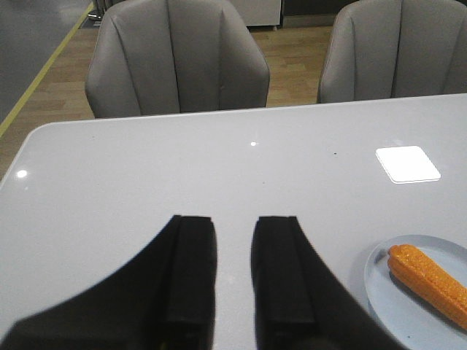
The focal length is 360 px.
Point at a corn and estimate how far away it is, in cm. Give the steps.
Location: (412, 267)
Endpoints: (421, 297), (443, 270)
Apparent size = √((443 − 421)² + (297 − 270)²) = 35 px
True size ≈ 4.4 cm
Depth = focal length × true size ÷ apparent size = 360 × 4.4 ÷ 35 = 45.3 cm
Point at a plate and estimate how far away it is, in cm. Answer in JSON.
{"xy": [409, 319], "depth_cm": 44.8}
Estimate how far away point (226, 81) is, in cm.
104.2
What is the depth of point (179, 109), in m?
1.109
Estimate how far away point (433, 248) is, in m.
0.528
